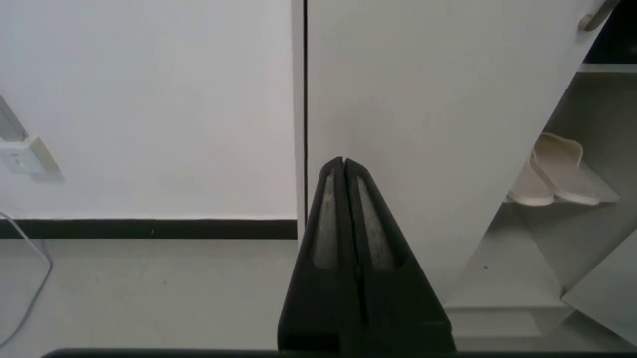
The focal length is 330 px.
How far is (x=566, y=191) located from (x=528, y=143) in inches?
7.79

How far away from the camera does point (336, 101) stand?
0.279 metres

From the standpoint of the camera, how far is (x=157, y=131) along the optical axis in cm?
61.7

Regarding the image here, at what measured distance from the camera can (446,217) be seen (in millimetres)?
393

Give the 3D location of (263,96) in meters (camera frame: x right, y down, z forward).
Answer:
(-0.092, -0.147, 0.569)

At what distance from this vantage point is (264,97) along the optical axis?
0.571 meters

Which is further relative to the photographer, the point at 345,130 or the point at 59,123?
the point at 59,123

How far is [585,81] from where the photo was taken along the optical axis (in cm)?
53.8

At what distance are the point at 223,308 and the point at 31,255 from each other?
498 millimetres

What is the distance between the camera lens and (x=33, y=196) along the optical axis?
726mm

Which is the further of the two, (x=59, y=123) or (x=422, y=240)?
(x=59, y=123)

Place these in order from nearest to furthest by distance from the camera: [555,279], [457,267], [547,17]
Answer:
1. [547,17]
2. [457,267]
3. [555,279]

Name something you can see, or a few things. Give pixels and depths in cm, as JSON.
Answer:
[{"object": "closed door", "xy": [437, 109], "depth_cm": 29.1}, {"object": "white slippers", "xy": [557, 171], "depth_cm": 49.1}]

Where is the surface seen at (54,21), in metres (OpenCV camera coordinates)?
(-0.390, -0.239, 0.490)

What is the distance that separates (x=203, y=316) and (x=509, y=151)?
2.073 feet

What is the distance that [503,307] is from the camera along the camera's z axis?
0.569m

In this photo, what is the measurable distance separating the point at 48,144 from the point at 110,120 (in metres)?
0.151

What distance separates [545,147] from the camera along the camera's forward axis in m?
0.519
